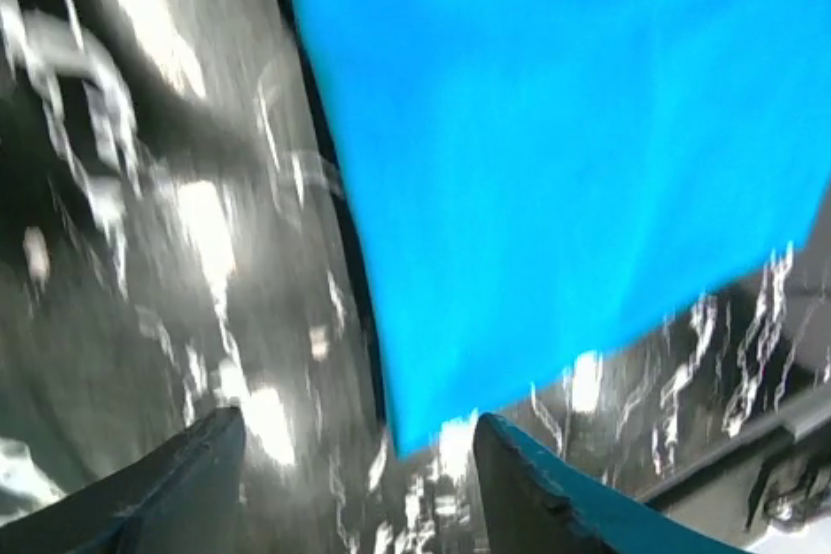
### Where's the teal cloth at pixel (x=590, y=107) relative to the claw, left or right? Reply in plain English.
Relative to my fingers, the teal cloth at pixel (x=590, y=107) is on my right.

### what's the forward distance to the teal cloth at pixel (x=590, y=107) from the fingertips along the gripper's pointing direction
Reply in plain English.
The gripper's remaining advance to be level with the teal cloth at pixel (x=590, y=107) is 0.117 m.

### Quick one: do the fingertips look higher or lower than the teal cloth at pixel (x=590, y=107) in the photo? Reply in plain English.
The fingertips are lower in the photo.

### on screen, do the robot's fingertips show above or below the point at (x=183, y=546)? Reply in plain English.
In the shot, the robot's fingertips are above the point at (x=183, y=546).

